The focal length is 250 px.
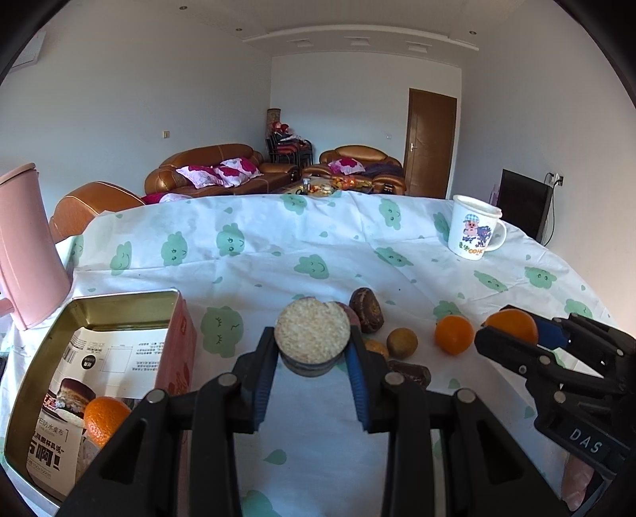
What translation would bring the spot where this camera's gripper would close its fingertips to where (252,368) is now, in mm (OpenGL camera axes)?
(-22, -2, 46)

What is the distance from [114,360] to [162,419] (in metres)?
0.180

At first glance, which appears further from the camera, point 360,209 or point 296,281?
point 360,209

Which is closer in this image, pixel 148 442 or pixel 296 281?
pixel 148 442

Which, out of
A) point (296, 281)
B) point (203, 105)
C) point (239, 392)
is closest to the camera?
point (239, 392)

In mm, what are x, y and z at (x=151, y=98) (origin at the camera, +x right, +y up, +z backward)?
(-1735, 1890, -1697)

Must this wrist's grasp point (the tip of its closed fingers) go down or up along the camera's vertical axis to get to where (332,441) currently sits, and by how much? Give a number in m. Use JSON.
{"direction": "down", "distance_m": 0.076}

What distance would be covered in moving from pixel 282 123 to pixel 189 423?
15.145 ft

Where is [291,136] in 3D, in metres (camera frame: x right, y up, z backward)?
(-0.344, 2.346, -3.738)

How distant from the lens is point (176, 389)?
0.130m

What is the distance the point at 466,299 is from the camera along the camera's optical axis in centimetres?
26.5

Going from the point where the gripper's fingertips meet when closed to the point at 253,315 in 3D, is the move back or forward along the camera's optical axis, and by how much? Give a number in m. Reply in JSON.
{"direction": "forward", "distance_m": 0.100}

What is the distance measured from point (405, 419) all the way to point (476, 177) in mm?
4004

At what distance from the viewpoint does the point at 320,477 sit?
10.8cm

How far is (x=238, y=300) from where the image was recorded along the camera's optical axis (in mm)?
252

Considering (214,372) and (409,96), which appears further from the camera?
(409,96)

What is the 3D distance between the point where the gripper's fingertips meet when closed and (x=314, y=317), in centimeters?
2.8

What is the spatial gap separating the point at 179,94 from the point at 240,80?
52.84 inches

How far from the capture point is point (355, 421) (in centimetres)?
14.4

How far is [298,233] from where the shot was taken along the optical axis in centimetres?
38.5

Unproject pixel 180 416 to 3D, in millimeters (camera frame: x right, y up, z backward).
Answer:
(-44, -48, -62)

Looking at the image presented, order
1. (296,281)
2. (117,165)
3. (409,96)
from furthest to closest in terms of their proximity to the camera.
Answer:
(409,96) → (117,165) → (296,281)

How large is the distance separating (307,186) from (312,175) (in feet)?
5.112

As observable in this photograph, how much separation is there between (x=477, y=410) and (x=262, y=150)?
183.05 inches

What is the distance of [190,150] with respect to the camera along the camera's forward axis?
238.4 centimetres

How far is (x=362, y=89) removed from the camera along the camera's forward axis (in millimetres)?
3325

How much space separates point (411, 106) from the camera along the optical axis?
3263 millimetres
